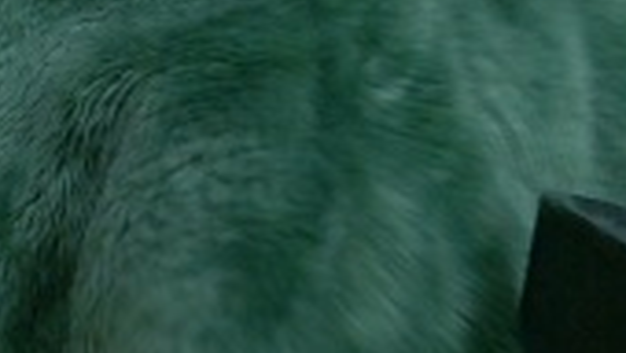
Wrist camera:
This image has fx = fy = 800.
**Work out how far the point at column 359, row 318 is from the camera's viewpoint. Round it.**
That's 11 centimetres.

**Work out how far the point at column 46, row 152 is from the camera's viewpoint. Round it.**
That's 12 centimetres.

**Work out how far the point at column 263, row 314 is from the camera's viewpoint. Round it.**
That's 10 centimetres.

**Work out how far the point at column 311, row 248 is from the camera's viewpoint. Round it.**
That's 11 centimetres.

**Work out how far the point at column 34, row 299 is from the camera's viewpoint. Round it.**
That's 11 centimetres.

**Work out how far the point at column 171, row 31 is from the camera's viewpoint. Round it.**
That's 12 centimetres.

